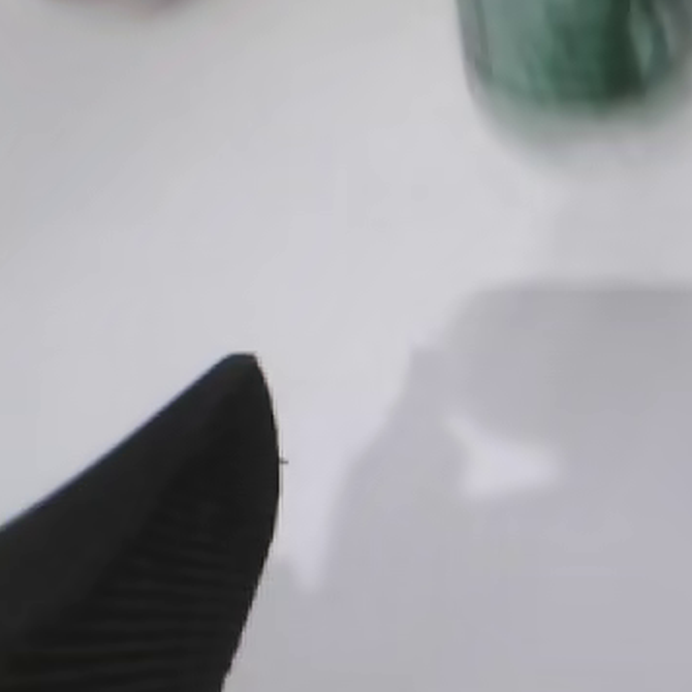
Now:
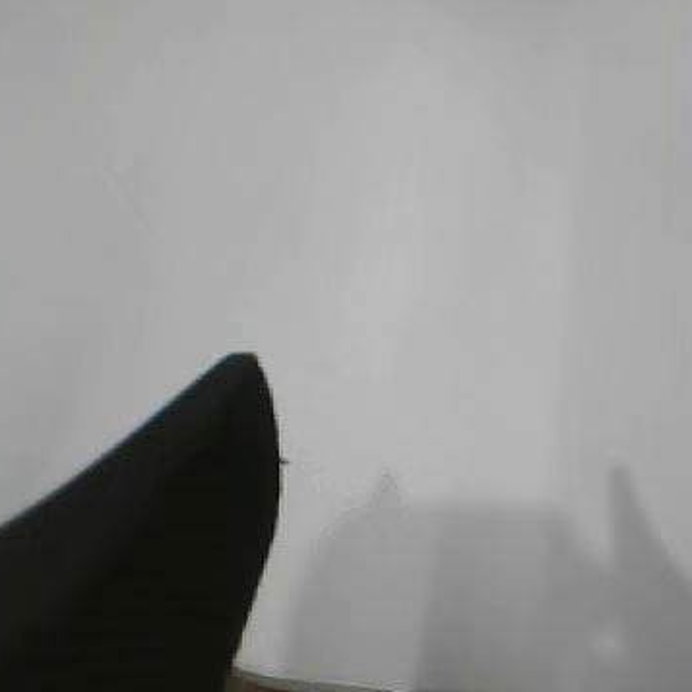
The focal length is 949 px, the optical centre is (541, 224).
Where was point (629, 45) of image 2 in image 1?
out of view
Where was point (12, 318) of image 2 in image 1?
out of view
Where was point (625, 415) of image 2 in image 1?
out of view
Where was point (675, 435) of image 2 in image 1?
out of view
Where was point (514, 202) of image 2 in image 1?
out of view
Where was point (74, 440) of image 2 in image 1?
out of view
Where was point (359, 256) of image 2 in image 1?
out of view
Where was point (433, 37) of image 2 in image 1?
out of view
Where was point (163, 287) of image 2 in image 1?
out of view
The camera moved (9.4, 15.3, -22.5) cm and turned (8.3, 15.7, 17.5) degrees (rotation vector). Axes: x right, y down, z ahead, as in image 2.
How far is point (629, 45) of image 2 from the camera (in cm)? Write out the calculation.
Match in image 1: out of view, so can't triangulate
Depth ≈ 40.6 cm
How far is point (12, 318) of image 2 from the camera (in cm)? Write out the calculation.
Match in image 1: out of view, so can't triangulate
Depth ≈ 32.7 cm
